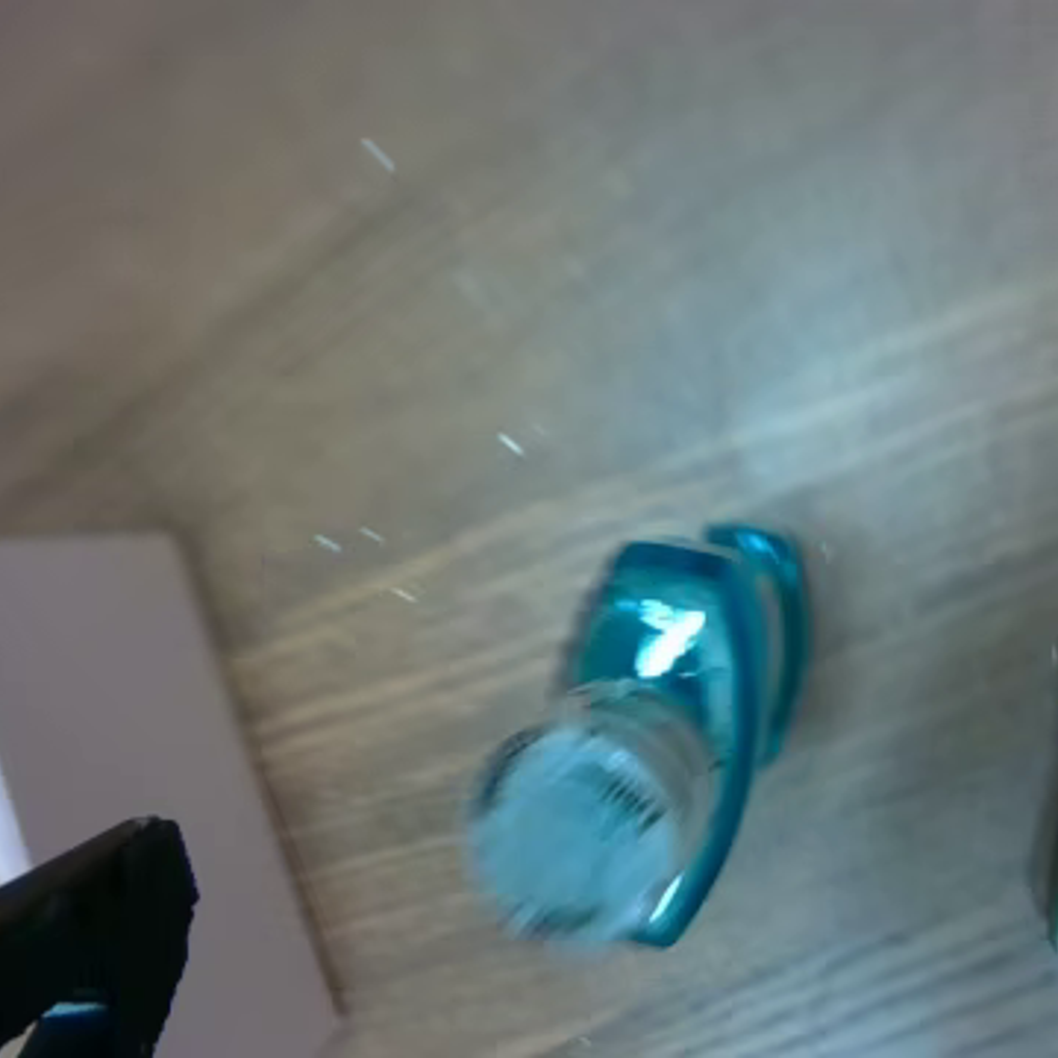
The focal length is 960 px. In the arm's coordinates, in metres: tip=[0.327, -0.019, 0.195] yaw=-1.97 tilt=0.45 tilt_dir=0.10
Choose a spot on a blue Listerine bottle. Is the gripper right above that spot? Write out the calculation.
Blue Listerine bottle: at (615, 789)
Going straight down, the gripper lands at: (699, 757)
Offset right in the image ≈ -0.009 m
Offset up in the image ≈ -0.002 m
Image right, in the arm's axes = (cos(yaw), sin(yaw)) = (cos(-1.97), sin(-1.97)) = (-0.389, -0.921)
Image up, in the arm's axes = (-sin(yaw), cos(yaw)) = (0.921, -0.389)
Move = offset right × image right + offset up × image up = -0.009 × (-0.389, -0.921) + (-0.002) × (0.921, -0.389) = (0.002, 0.009) m
Goal = tip + move = (0.327, -0.019) + (0.002, 0.009) = (0.329, -0.010) m
Length of the move = √(0.002² + 0.009²) = 0.009 m
Lined up (within 0.02 m)? 0.009 < 0.02, so yes
